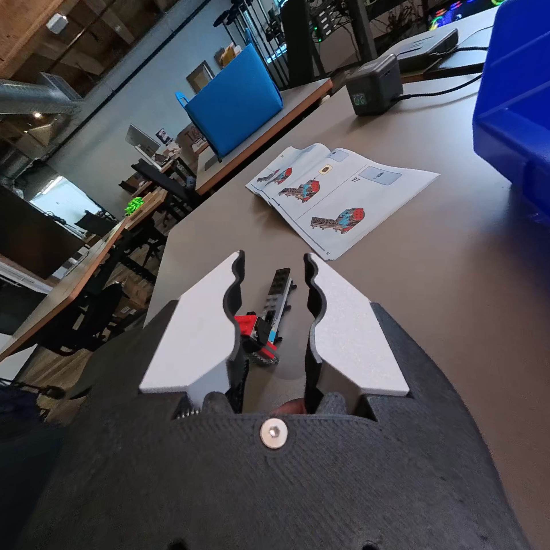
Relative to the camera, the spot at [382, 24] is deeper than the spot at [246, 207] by 189.6 centimeters.
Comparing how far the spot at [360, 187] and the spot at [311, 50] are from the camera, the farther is the spot at [311, 50].
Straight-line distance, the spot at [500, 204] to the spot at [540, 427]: 14.5 centimeters.
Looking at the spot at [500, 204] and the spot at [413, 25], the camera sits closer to the spot at [500, 204].
